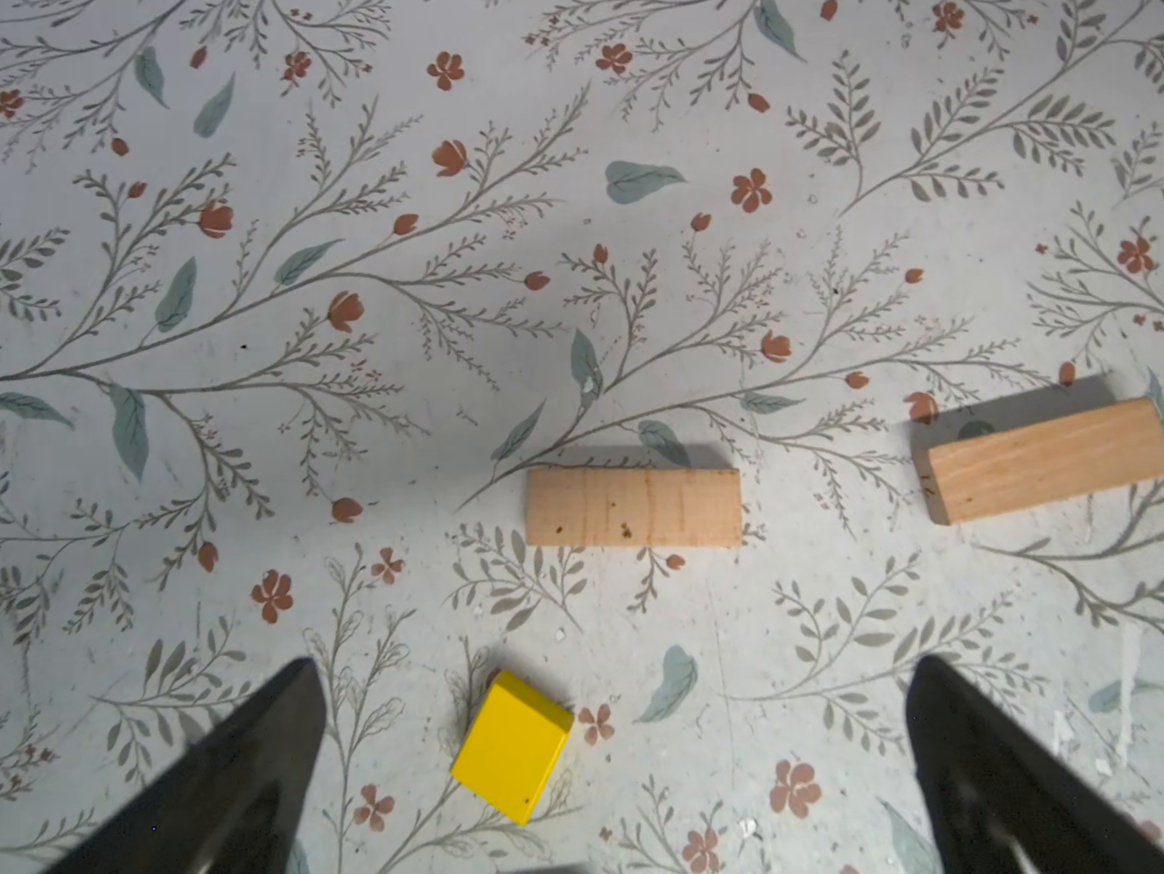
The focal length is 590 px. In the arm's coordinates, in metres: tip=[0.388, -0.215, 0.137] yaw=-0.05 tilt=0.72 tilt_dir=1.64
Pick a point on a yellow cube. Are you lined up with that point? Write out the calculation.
Yellow cube: pixel (516, 739)
Where the gripper would land, going straight down: (643, 594)
Offset right in the picture ≈ -0.042 m
Offset up in the picture ≈ -0.040 m
Picture right, in the arm's axes = (cos(yaw), sin(yaw)) = (cos(-0.05), sin(-0.05)) = (0.999, -0.050)
Picture up, in the arm's axes = (-sin(yaw), cos(yaw)) = (0.050, 0.999)
Move = offset right · picture right + offset up · picture up = -0.042 · (0.999, -0.050) + (-0.040) · (0.050, 0.999) = (-0.044, -0.038) m
New position = tip + move = (0.388, -0.215) + (-0.044, -0.038) = (0.344, -0.253) m
Length of the move = √((-0.044)² + (-0.038)²) = 0.058 m
Lined up (within 0.02 m)? 0.058 ≥ 0.02, so no
